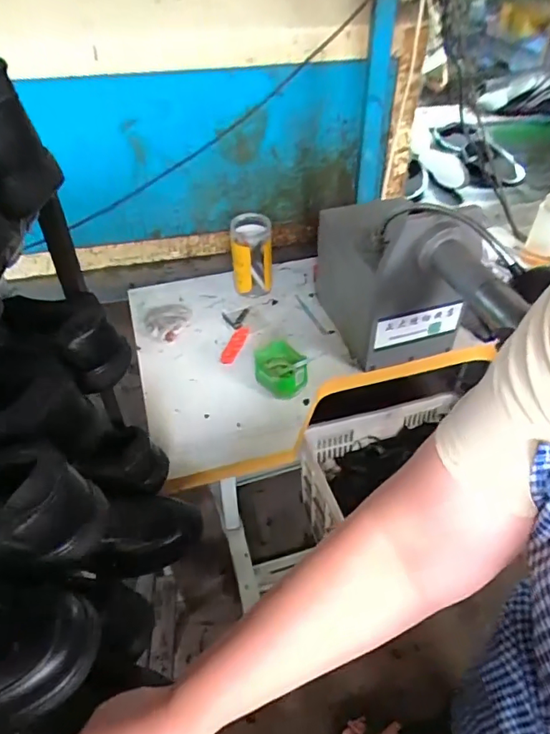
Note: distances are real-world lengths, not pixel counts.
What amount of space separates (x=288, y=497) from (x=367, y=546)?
1.417 m

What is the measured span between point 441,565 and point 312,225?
1.181 metres

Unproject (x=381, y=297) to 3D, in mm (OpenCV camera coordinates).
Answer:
(177, -116, 823)

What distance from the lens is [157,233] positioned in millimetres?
1331

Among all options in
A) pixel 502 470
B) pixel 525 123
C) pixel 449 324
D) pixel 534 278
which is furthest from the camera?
pixel 525 123

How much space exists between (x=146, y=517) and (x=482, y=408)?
47.1 centimetres

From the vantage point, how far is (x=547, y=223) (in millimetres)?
1185

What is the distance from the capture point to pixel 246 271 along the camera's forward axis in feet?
3.643

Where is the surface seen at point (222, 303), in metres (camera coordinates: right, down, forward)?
(-0.123, -0.149, 1.154)

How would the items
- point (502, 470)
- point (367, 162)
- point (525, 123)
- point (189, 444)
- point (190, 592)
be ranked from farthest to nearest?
point (525, 123) > point (190, 592) > point (367, 162) > point (189, 444) > point (502, 470)

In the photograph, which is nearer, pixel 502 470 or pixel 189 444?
pixel 502 470

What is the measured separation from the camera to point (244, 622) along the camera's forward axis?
399 mm

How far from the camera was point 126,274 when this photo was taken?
4.630 ft

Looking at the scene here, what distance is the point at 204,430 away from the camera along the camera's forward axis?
86.3 cm

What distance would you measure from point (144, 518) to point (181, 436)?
0.734 feet

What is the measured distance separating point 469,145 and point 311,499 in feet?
5.062

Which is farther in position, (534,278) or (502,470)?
(534,278)

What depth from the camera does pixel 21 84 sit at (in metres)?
1.117

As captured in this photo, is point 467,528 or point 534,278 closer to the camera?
point 467,528

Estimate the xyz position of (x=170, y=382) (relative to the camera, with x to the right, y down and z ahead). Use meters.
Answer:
(-0.200, 0.029, 0.950)

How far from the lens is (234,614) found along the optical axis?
1327 millimetres

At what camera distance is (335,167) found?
1286mm

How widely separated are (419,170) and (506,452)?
5.948ft
